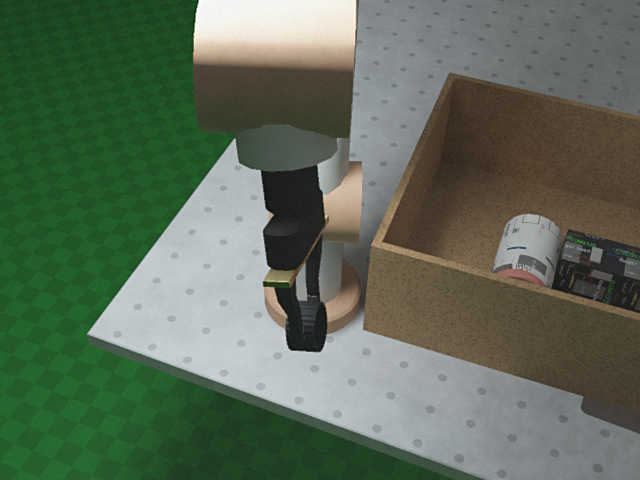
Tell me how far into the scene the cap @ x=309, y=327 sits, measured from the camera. Relative to the camera, the cap @ x=309, y=327 sits at a depth of 0.7 meters.
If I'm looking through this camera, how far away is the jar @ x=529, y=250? The distance between the camera and the jar @ x=529, y=250 comes out to 1.2 meters.
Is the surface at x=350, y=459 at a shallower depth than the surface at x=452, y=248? no
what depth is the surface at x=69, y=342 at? Relative to the camera, the surface at x=69, y=342 sits at a depth of 2.2 meters.
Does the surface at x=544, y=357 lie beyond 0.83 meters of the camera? yes
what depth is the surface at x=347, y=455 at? The z-distance from the camera to the surface at x=347, y=455 is 2.0 meters.
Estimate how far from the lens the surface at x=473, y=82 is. The surface at x=473, y=82 lies at roughly 1.4 meters from the camera.
